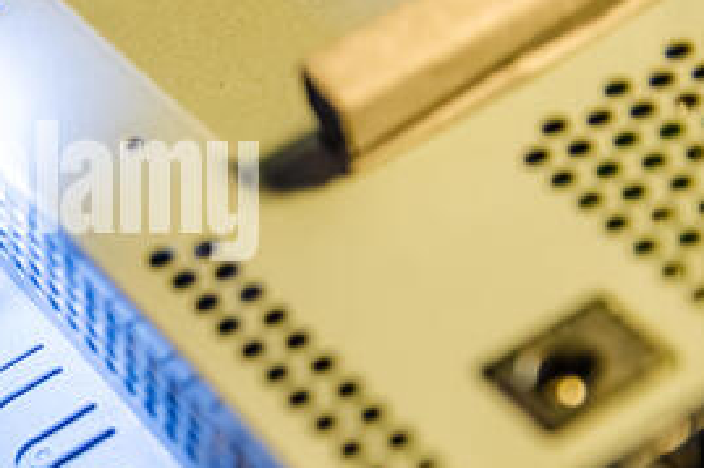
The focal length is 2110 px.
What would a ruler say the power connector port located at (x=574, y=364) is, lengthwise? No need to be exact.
approx. 3 cm

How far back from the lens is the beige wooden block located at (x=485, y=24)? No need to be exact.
approx. 39 cm

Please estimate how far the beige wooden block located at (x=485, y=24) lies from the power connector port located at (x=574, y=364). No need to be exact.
approx. 6 cm

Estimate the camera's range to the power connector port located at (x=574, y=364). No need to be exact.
approx. 38 cm

